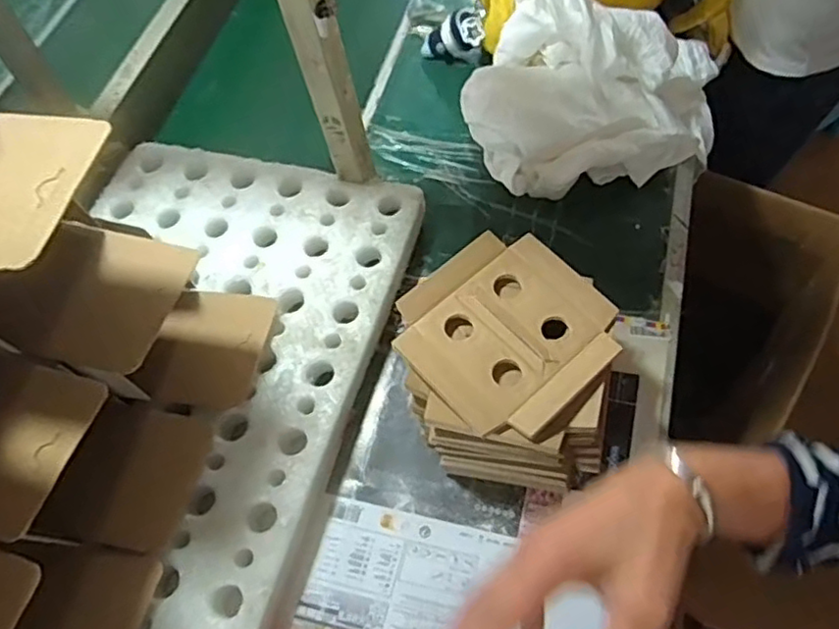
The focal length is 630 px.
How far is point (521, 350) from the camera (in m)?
0.547
